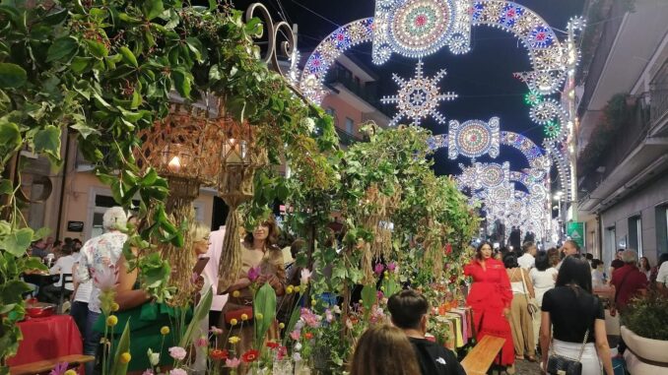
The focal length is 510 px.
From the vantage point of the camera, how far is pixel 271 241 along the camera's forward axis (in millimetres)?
4172

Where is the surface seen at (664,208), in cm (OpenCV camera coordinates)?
(745, 47, 1145)

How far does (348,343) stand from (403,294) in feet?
2.24

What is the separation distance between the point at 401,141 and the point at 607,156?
45.9ft

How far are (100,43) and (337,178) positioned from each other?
5.97ft

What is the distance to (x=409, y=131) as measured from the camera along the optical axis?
421cm

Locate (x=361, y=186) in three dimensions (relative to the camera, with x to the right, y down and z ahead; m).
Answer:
(0.18, -0.01, 3.30)

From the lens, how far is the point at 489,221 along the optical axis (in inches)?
1421

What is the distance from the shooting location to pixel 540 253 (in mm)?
7926

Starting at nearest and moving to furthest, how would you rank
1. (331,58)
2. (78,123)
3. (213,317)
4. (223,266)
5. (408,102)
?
1. (78,123)
2. (223,266)
3. (213,317)
4. (331,58)
5. (408,102)

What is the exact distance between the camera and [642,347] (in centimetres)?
418

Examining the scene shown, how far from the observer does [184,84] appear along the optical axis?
4.56ft

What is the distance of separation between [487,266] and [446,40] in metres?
3.25

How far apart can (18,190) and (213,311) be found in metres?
2.84

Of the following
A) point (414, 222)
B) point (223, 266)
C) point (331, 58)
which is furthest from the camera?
point (331, 58)

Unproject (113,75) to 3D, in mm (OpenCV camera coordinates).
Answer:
(-514, -262, 1185)

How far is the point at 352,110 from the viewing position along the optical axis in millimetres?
28281

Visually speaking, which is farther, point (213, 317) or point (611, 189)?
point (611, 189)

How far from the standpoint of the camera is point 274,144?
2.34 m

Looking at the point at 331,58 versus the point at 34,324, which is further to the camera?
the point at 331,58

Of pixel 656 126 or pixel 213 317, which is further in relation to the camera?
pixel 656 126

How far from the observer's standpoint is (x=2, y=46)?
96cm

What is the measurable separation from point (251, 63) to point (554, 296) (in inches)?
116
